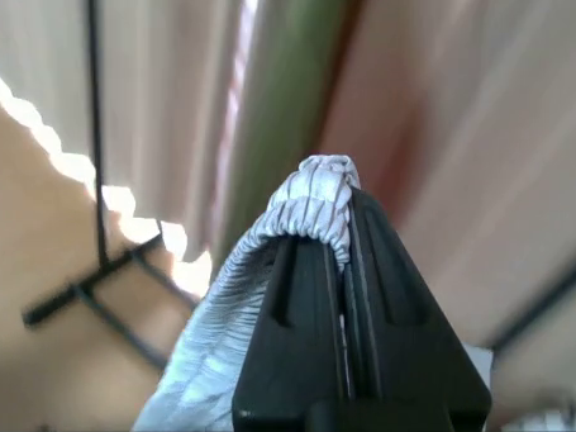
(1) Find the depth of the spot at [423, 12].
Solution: Around 0.507 m
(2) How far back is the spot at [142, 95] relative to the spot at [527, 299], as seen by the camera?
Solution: Around 0.202 m
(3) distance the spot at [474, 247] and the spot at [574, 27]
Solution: Around 0.323 m
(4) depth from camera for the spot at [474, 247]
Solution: Around 0.630 m
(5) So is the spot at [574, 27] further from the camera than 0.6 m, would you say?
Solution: No
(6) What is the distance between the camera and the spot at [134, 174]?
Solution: Around 0.993 m
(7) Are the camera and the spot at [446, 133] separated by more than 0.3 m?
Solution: Yes
